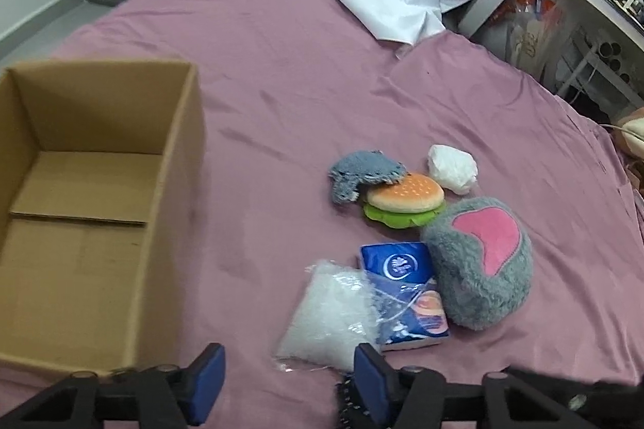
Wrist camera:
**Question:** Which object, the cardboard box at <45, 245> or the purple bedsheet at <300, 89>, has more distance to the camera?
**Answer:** the purple bedsheet

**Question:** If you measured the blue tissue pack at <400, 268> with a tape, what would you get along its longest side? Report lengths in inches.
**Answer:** about 2.9 inches

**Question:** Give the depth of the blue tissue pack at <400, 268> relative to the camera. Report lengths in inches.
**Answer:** about 9.9 inches

